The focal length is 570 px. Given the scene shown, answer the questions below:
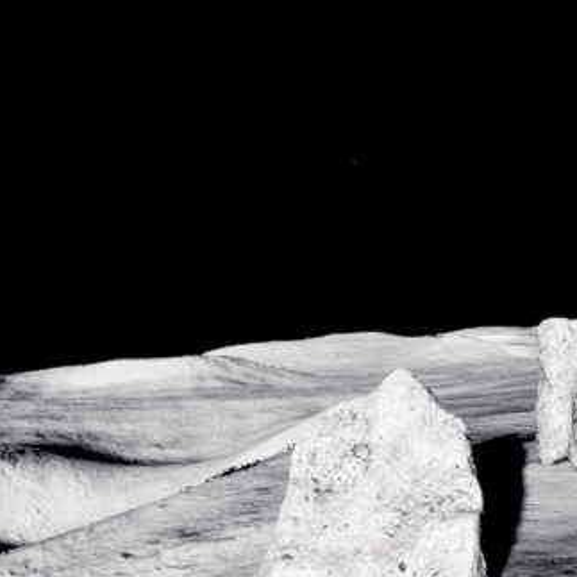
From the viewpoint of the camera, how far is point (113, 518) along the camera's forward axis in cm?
4429

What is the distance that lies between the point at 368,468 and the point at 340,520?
6.13 ft

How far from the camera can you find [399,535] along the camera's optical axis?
14.0 m

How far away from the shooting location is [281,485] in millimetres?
39150

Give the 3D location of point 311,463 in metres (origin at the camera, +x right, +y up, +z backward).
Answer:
(0.81, -5.30, -17.31)

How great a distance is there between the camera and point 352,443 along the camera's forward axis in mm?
17093

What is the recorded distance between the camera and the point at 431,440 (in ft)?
53.9

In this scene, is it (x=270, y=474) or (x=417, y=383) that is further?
(x=270, y=474)

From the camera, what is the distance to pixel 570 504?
62.6 feet

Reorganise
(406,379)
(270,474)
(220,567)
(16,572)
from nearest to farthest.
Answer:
1. (406,379)
2. (220,567)
3. (16,572)
4. (270,474)

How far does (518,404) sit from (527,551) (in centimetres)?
5509

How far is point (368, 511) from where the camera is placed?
14846mm

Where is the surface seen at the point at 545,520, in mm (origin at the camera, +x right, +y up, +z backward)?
(8427, -7601, -18069)

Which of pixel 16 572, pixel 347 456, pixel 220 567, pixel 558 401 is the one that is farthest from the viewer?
pixel 16 572

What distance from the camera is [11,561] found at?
39906 mm

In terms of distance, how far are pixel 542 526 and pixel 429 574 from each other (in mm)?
7234

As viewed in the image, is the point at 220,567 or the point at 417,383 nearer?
the point at 417,383

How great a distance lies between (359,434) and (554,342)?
11.5m

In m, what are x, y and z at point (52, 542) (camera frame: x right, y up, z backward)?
(-16.11, -17.81, -42.22)

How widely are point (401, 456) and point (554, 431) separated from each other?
10.2 metres

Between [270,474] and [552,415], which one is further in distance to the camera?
[270,474]

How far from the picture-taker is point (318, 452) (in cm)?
1728

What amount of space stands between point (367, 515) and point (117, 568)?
73.6ft
